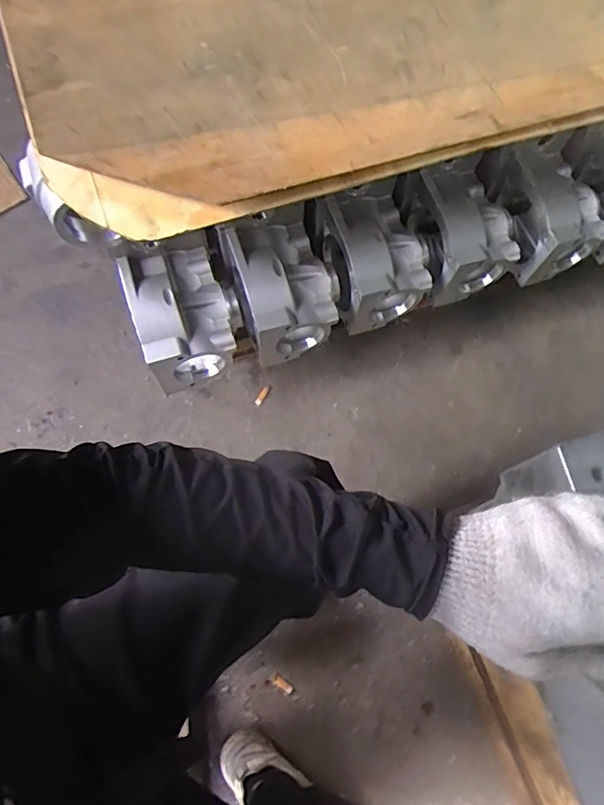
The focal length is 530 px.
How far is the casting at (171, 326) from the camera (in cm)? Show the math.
Endpoints: (161, 250), (204, 381)
Real size ≈ 21.0 cm
Size in the image = √((204 - 161)² + (381 - 250)²) = 138 px
Depth = focal length · real size / size in the image = 530 · 21.0 / 138 = 80.7 cm
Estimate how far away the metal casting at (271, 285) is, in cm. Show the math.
Endpoints: (251, 220), (296, 358)
Real size ≈ 22.6 cm
Size in the image = √((296 - 251)² + (358 - 220)²) = 145 px
Depth = focal length · real size / size in the image = 530 · 22.6 / 145 = 82.6 cm
